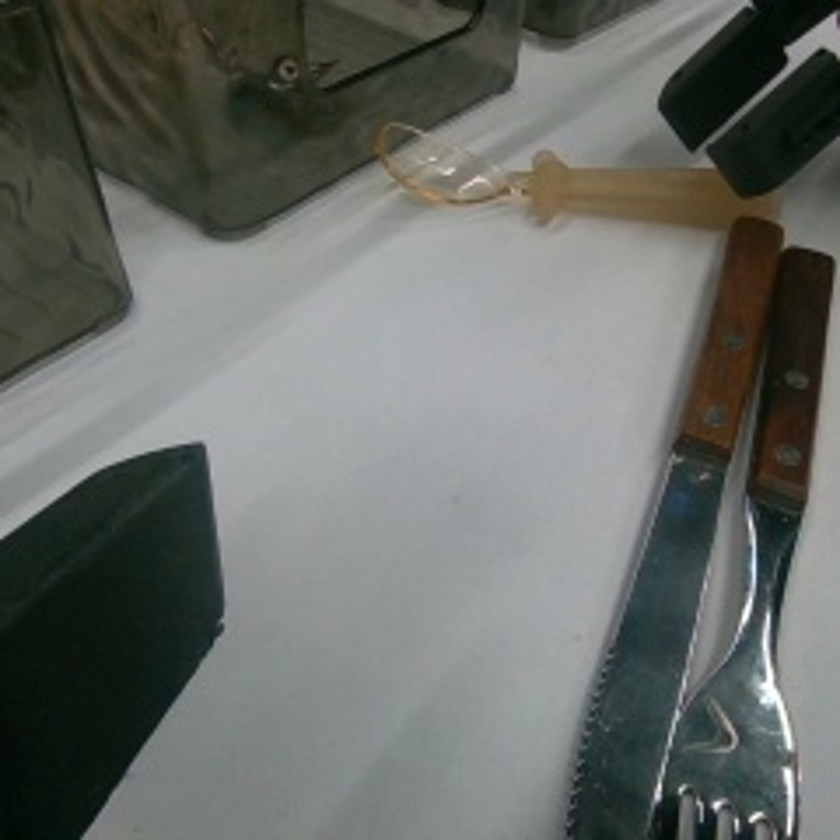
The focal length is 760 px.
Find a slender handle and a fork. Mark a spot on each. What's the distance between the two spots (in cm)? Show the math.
Slender handle: at (726, 376), depth ≈ 18.7 cm
Fork: at (729, 782), depth ≈ 13.0 cm
Difference across the image ≈ 7.5 cm
Depth difference = 18.7 - 13.0 = 5.7 cm
Total distance = √(difference across the image² + depth difference²) = √(7.5² + 5.7²) = 9.4 cm
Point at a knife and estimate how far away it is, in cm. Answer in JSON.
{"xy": [642, 673], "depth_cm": 14.0}
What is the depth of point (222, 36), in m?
0.18
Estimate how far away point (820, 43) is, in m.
0.36
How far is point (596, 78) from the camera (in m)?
0.32
